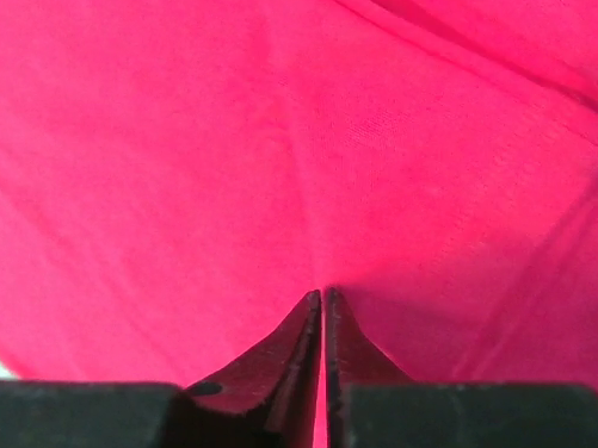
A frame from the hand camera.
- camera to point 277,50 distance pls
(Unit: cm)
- roughly 13 cm
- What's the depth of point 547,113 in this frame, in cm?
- roughly 10 cm
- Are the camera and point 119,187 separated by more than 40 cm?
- no
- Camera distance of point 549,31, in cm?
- roughly 10 cm
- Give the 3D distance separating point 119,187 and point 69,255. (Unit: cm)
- roughly 5 cm
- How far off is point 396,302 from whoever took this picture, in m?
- roughly 0.14 m
